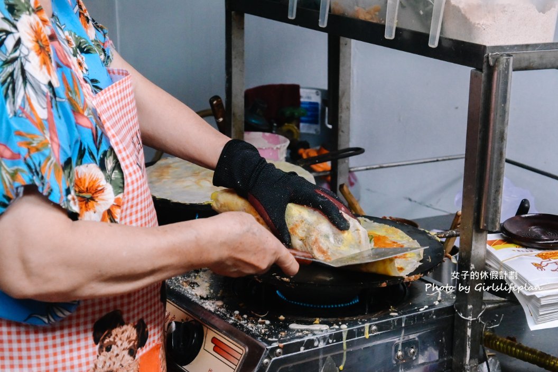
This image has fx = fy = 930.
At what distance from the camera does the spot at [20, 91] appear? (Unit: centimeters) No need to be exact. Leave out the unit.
101
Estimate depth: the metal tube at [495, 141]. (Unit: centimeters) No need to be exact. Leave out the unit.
123
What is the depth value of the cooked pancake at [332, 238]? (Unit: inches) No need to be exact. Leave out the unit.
53
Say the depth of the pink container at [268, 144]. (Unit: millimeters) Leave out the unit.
2115
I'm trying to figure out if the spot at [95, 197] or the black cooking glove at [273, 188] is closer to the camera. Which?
spot at [95, 197]
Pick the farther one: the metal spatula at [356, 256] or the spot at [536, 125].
spot at [536, 125]
